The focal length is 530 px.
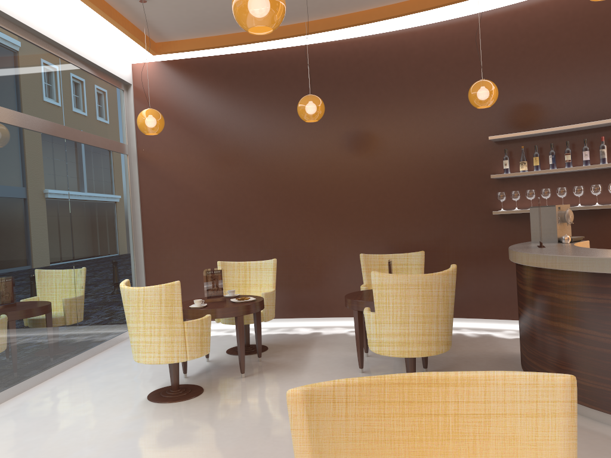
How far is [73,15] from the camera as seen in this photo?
5.92m

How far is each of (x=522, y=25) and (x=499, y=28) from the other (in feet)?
0.83

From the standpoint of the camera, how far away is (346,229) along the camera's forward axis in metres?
7.08

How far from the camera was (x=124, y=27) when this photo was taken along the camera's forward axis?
6318 mm

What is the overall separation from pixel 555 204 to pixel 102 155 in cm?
548

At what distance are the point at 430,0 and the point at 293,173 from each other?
2721 mm

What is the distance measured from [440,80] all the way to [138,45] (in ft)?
13.0

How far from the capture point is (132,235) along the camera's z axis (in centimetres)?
742

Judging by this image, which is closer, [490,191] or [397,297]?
[397,297]

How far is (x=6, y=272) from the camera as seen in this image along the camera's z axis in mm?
4795

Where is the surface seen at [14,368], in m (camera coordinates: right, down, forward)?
(-2.65, 1.28, 4.83)

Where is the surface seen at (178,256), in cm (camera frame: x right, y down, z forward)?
(-179, 39, 749)

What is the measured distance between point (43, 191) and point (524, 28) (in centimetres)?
558

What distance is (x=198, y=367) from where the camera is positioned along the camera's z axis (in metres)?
5.43

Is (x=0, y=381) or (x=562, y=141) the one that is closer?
(x=0, y=381)

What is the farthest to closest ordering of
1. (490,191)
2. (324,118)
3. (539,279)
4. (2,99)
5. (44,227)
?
1. (324,118)
2. (490,191)
3. (44,227)
4. (2,99)
5. (539,279)

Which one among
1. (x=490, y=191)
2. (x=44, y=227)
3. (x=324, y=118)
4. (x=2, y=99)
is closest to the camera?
(x=2, y=99)

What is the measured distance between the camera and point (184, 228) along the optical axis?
7.47 meters

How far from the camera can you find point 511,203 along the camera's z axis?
6254 mm

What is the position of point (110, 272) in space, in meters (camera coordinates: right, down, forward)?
(-2.48, 0.55, 6.73)

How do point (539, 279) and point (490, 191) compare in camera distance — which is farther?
point (490, 191)

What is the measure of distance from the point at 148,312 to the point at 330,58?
14.4 ft

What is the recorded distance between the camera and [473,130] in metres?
6.44
